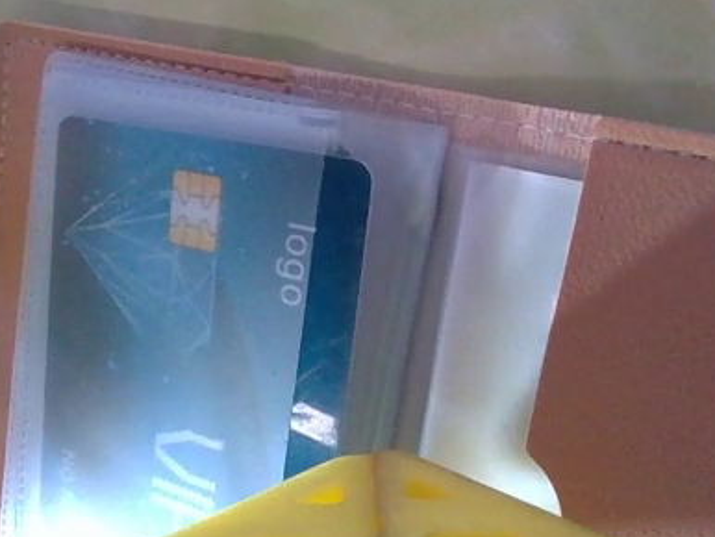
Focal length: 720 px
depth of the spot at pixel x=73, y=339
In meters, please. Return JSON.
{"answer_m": 0.12}

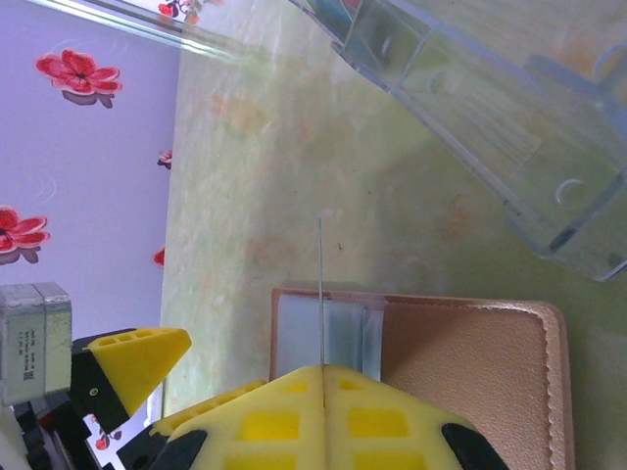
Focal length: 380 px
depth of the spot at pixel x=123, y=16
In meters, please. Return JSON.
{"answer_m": 0.64}

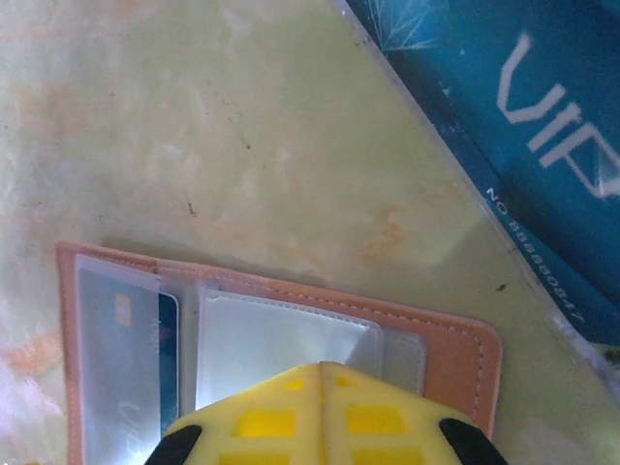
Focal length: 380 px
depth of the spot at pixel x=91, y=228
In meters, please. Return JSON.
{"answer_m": 0.15}

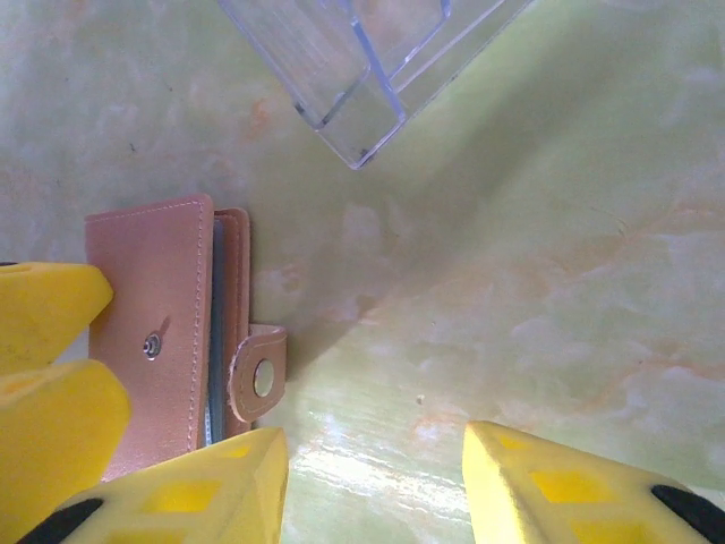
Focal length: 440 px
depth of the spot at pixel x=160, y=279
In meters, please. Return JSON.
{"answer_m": 0.16}

